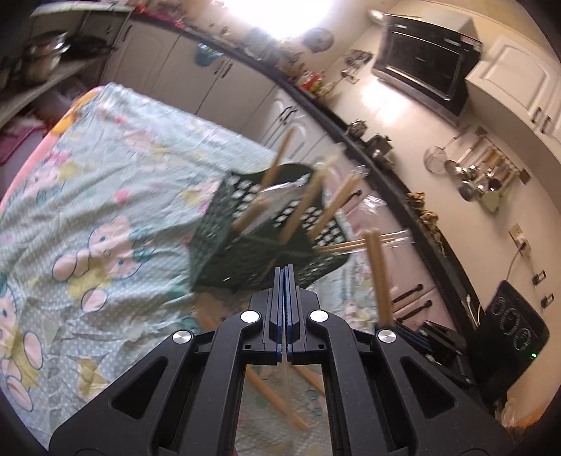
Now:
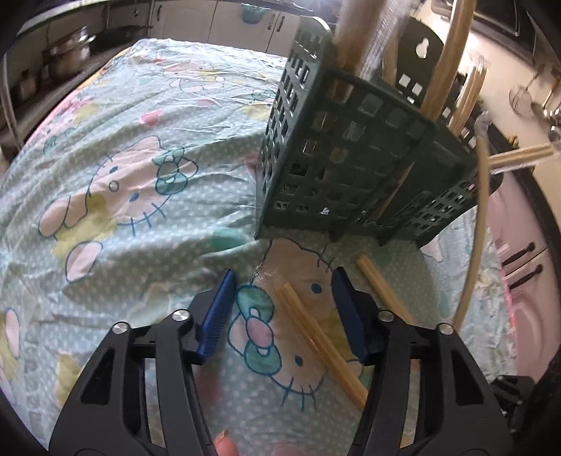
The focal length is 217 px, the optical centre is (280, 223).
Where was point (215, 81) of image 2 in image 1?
[163, 160]
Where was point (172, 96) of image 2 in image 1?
[133, 174]
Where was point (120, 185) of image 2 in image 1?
[111, 253]
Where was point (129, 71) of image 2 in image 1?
[97, 127]
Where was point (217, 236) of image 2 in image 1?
[171, 291]
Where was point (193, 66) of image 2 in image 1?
[147, 138]
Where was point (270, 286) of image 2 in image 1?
[199, 317]
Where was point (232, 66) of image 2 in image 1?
[176, 142]
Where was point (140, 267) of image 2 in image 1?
[131, 307]
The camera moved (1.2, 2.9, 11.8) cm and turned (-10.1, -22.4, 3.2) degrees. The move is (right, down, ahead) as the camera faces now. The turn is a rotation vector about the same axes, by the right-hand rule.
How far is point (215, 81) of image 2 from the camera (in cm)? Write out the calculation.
In image 1: (163, 160)
Lens distortion: too large to triangulate
Depth ≈ 23.2 cm
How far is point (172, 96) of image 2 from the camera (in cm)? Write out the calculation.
In image 1: (133, 174)
Lens distortion: too large to triangulate
Depth ≈ 19.0 cm
